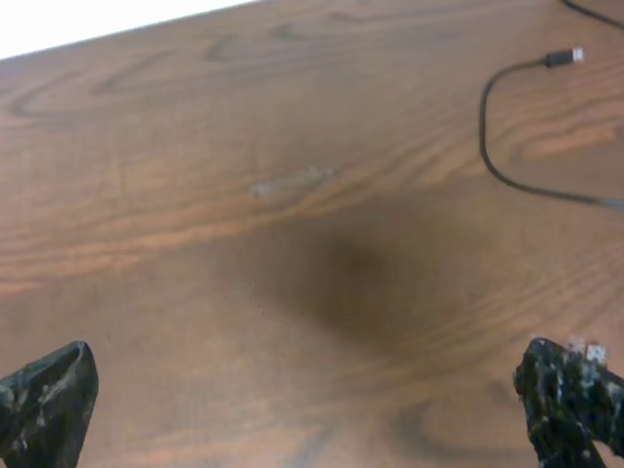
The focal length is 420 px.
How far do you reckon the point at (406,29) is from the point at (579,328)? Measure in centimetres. Approximately 38.8 cm.
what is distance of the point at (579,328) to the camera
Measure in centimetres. I'd say 33.7 cm.
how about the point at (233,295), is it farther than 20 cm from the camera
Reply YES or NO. YES
